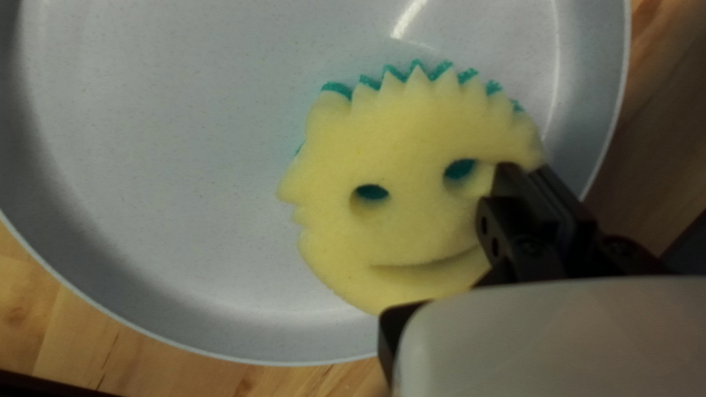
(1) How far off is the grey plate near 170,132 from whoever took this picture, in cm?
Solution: 17.5cm
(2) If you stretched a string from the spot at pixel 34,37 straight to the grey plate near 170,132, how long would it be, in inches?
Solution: 2.2in
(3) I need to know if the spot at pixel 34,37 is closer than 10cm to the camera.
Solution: no
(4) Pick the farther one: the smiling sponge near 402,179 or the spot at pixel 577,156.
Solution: the spot at pixel 577,156
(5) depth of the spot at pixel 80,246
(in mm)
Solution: 184mm
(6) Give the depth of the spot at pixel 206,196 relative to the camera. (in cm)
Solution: 19.1cm
